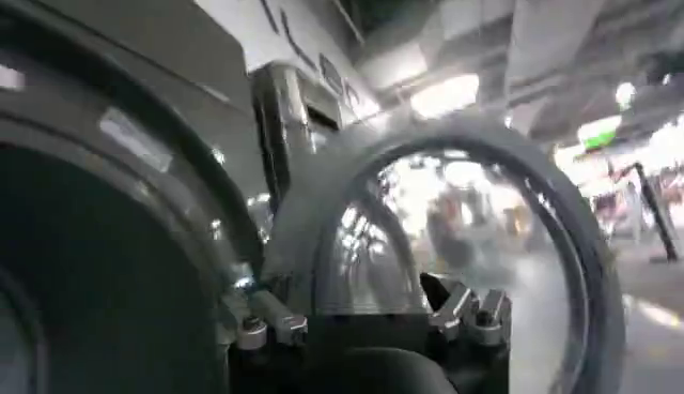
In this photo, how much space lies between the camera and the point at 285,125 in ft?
2.239

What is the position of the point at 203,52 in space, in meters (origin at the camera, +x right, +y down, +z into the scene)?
(-0.190, -0.202, 0.478)

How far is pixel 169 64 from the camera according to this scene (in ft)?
1.338

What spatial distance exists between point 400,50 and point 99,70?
541.3 cm

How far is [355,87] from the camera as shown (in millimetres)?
5097

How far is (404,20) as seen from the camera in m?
5.142

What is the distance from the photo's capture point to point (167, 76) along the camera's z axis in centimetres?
40.1

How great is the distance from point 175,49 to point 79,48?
0.135 m

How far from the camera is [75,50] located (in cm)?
30.6

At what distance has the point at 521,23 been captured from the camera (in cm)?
518.1

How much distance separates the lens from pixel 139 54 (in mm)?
370

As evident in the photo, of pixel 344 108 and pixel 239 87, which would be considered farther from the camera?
pixel 344 108

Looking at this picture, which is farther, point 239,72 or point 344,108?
point 344,108

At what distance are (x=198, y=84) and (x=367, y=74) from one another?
5568 millimetres

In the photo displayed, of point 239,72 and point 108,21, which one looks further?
point 239,72

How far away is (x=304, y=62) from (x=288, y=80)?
9.242 feet

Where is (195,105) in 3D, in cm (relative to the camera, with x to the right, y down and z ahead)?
(-18.2, -11.8, 43.3)

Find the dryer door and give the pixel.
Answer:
(470, 215)
